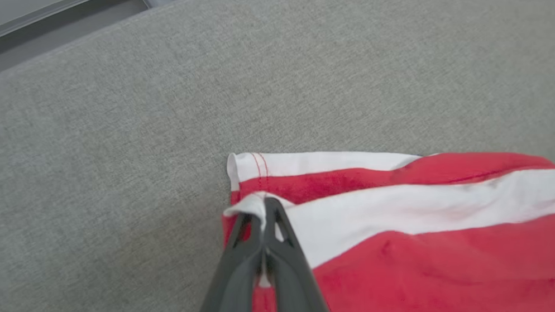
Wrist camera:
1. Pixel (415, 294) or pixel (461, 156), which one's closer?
Pixel (415, 294), I think.
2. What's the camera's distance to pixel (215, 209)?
Roughly 5.6 in.
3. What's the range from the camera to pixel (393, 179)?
6.7 in or so.
